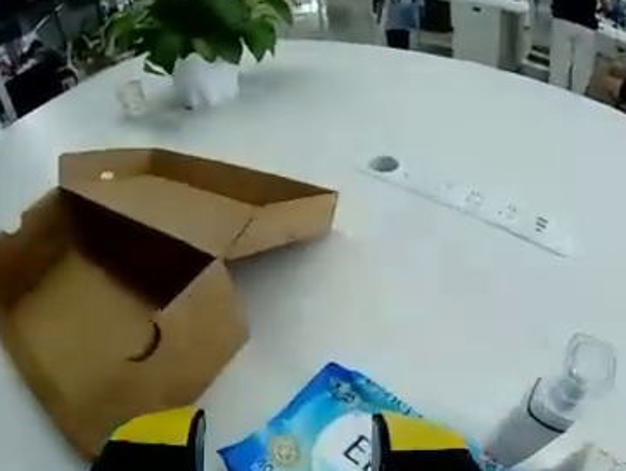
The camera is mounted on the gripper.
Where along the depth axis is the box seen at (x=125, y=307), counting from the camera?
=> 32.0 centimetres
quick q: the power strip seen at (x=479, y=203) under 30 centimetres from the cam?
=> no
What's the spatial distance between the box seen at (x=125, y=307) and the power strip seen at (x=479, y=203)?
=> 39.6 centimetres
